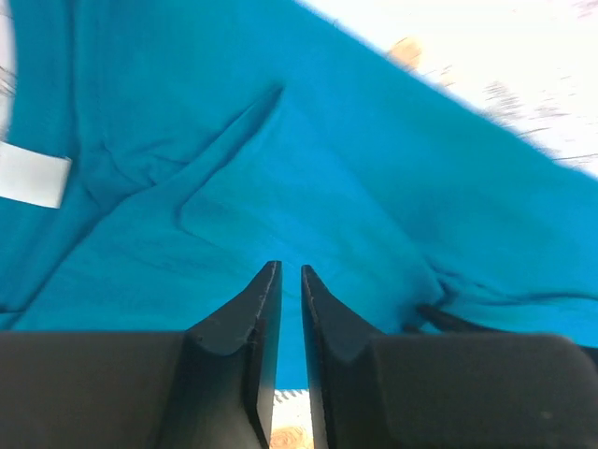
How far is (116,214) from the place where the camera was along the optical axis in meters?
0.166

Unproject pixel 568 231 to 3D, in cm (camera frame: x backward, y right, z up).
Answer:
(-26.5, 20.3, -0.3)

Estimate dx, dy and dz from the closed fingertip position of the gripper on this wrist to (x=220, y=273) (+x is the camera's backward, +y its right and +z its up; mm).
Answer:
(-45, -36, -6)

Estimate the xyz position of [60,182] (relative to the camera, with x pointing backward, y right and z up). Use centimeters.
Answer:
(-15.6, -9.9, 1.9)

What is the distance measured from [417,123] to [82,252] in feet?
0.587

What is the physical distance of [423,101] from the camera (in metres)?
0.191

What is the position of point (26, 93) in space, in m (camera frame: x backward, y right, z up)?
(-0.142, -0.104, 0.053)

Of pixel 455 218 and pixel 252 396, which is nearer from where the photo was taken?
pixel 252 396

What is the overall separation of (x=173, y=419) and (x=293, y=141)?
0.154 m

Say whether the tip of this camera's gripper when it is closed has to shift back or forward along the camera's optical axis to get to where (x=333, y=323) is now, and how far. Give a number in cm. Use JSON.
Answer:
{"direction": "back", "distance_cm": 6.4}

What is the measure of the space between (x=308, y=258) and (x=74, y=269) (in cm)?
11.6

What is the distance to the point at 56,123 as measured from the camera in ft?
0.485

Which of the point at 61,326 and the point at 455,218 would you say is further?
the point at 455,218

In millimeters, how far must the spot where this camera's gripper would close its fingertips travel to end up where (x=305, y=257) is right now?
55

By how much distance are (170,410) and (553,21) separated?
256 millimetres

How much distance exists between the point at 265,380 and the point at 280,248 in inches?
4.01

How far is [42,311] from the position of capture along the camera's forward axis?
17.4 cm

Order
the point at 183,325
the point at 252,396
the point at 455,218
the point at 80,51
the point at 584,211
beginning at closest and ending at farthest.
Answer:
the point at 252,396, the point at 80,51, the point at 183,325, the point at 455,218, the point at 584,211

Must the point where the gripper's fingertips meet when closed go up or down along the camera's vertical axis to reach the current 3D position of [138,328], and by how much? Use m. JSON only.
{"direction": "down", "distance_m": 0.035}

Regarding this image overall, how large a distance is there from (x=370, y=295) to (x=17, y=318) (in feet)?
0.615

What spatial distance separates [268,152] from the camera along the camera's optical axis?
6.89 inches

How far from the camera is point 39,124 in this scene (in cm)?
14.7

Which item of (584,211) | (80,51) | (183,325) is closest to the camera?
(80,51)

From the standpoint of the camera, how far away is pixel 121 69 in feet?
0.477

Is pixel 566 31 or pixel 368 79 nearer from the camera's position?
pixel 368 79

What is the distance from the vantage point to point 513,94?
20.7 cm

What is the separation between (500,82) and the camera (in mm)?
201
